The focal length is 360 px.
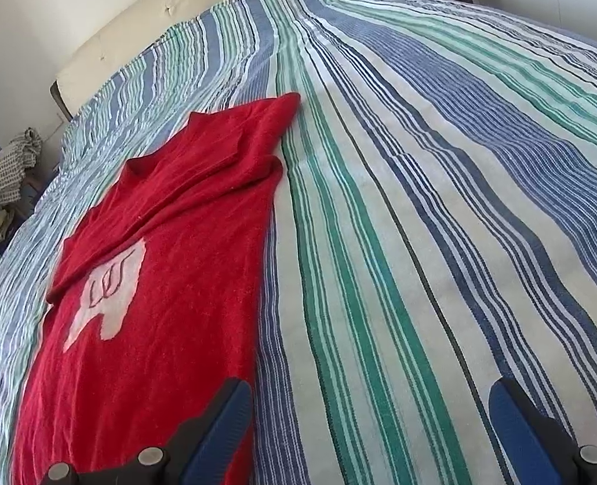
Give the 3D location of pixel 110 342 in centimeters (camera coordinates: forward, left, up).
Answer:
(25.1, 15.4, -7.3)

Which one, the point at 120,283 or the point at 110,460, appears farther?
the point at 120,283

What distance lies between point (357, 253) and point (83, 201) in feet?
2.230

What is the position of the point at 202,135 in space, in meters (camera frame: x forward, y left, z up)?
(0.447, 0.130, 0.142)

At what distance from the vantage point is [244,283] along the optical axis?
0.724ft

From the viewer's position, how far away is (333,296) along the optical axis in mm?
188

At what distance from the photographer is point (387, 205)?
0.215 m

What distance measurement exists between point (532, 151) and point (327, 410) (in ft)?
0.638

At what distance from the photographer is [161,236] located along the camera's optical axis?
31.5 cm

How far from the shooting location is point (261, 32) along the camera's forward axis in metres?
1.097

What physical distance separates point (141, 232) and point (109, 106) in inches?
57.35

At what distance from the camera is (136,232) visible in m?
0.349

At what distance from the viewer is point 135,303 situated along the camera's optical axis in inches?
10.47

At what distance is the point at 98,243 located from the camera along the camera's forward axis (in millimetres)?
395

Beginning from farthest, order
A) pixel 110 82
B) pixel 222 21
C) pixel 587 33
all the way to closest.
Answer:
pixel 110 82 → pixel 222 21 → pixel 587 33

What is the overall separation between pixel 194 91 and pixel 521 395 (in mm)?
1082

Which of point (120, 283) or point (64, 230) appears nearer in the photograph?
point (120, 283)
